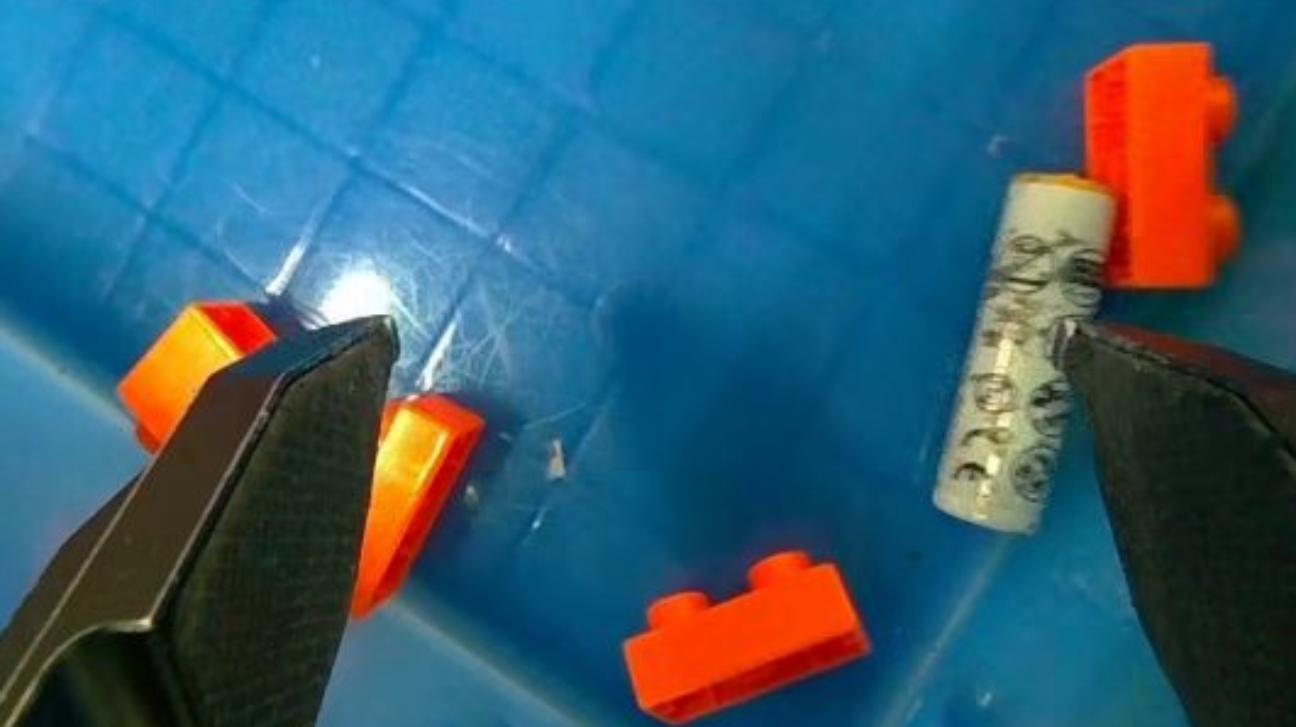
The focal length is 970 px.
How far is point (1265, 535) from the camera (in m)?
0.069
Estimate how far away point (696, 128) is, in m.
0.145
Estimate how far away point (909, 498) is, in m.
0.135
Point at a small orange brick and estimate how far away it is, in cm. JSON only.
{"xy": [1162, 164], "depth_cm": 12.3}
